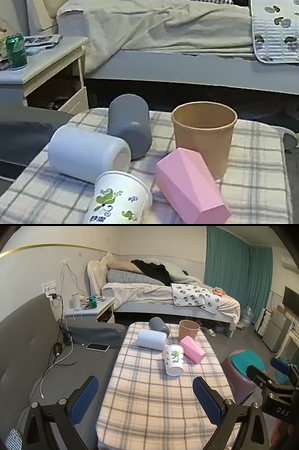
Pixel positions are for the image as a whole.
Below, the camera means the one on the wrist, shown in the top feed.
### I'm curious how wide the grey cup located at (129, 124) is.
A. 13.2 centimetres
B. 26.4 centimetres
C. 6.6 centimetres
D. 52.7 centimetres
C

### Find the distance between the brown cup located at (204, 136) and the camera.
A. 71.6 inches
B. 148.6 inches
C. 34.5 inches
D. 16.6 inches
D

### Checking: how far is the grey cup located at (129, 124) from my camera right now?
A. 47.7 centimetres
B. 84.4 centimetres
A

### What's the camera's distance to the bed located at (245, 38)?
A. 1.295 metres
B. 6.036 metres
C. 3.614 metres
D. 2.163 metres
A

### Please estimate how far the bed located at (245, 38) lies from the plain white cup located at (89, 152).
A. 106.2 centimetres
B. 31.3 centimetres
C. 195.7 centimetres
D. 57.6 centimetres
A

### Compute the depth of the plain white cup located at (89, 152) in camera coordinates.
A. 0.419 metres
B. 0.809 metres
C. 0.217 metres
A

